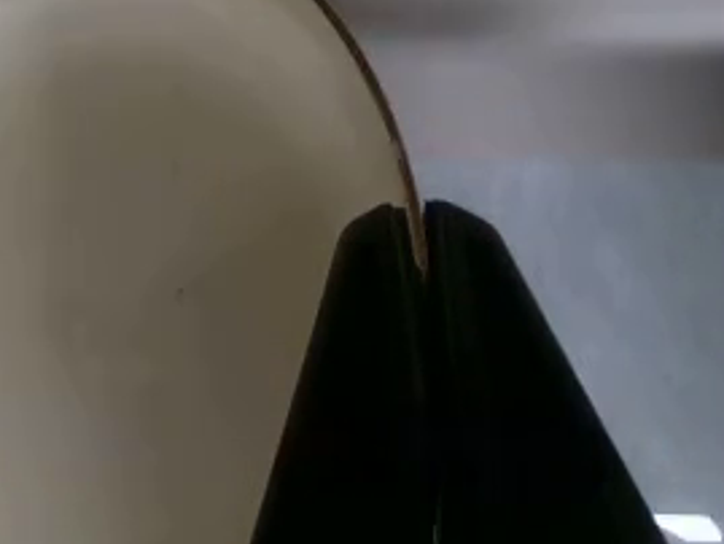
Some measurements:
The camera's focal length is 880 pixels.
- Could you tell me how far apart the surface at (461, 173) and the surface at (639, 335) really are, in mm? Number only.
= 187
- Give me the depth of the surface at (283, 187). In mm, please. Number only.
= 149
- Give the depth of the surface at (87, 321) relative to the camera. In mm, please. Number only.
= 160
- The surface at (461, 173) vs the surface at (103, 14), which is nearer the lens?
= surface at (103, 14)
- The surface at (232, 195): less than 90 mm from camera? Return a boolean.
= false
